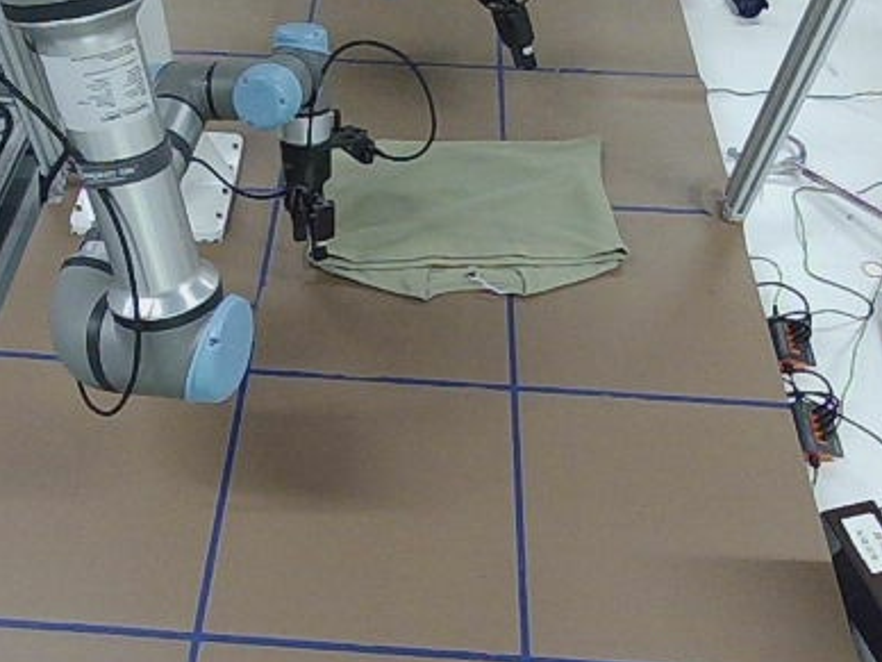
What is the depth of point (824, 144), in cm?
172.1
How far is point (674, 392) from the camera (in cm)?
123.6
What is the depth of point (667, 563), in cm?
108.0
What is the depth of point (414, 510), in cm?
111.8
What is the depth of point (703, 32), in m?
1.948
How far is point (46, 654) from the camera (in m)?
1.007
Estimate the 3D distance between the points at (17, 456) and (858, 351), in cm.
133.8
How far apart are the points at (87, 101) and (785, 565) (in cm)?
97.4
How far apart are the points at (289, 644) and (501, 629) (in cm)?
25.9
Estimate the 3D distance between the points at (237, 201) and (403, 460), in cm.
58.3
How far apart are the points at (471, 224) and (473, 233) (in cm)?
2.3
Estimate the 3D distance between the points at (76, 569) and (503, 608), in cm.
54.2
